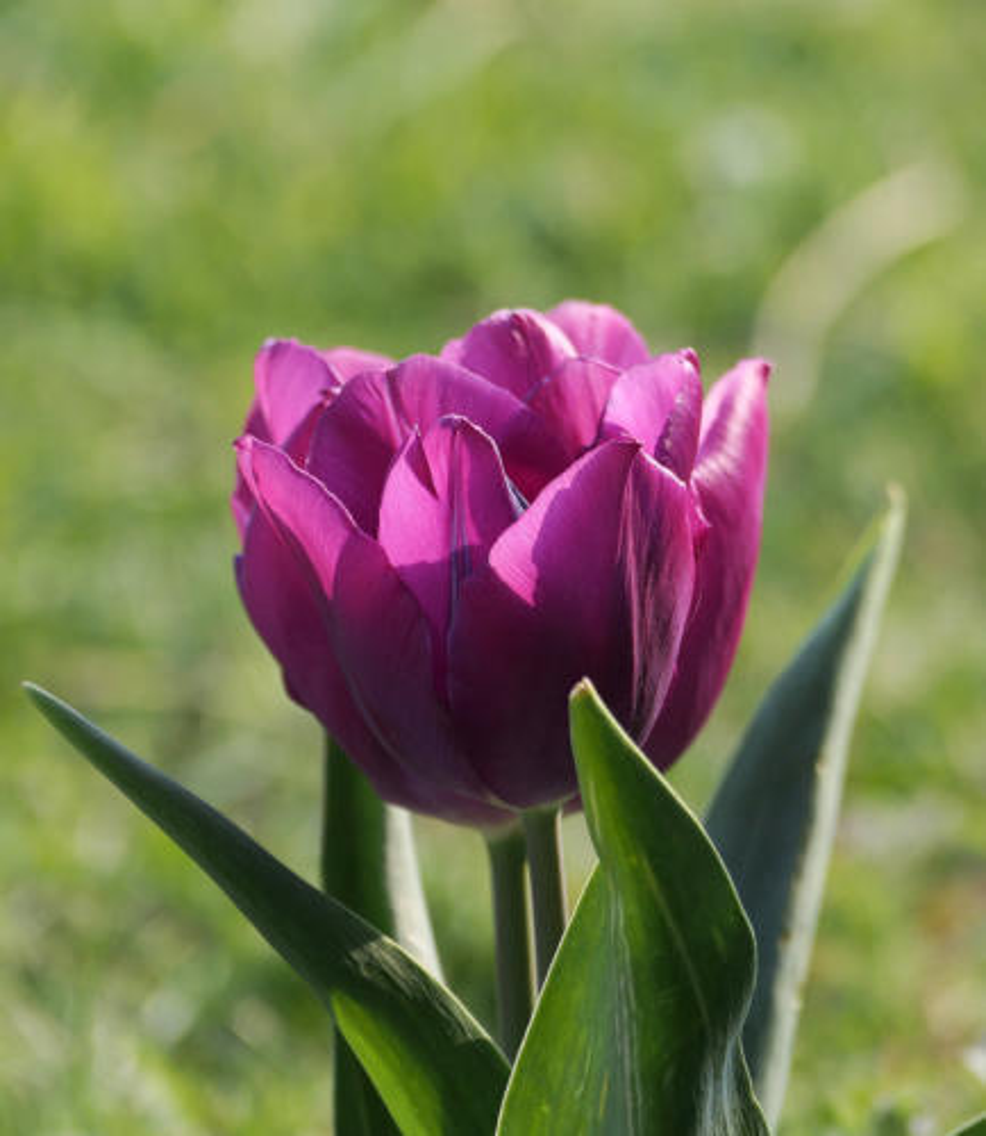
Is the surface at (266, 589) less than 80 centimeters from the camera? (Y/N) Answer: Y
Depth reading at the long green leaf @ (796, 805) (centimetres)? Number only. Answer: 38.2
Based on this photo, what's the distance between the green stem @ (512, 937) and the outer petal @ (719, 550) (centimetres)? Number only. Answer: 5.6
